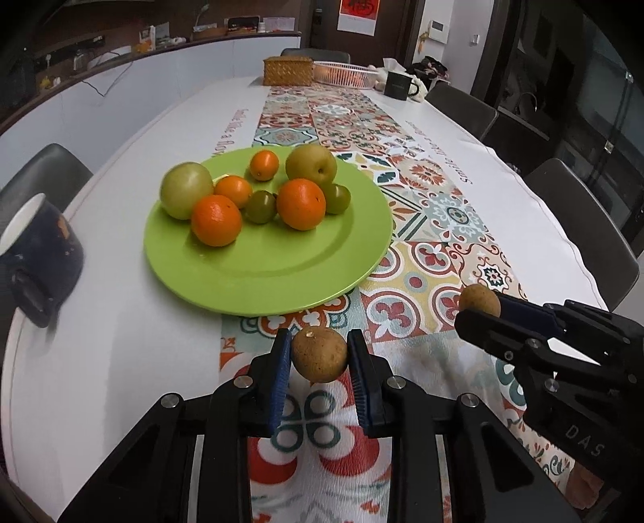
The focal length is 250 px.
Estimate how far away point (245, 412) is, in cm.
6.9
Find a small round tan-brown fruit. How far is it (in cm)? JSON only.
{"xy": [319, 354], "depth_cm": 10.3}
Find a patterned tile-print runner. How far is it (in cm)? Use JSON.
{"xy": [423, 225], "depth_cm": 23.6}
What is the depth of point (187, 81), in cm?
119.8
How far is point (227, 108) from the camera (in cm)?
43.6
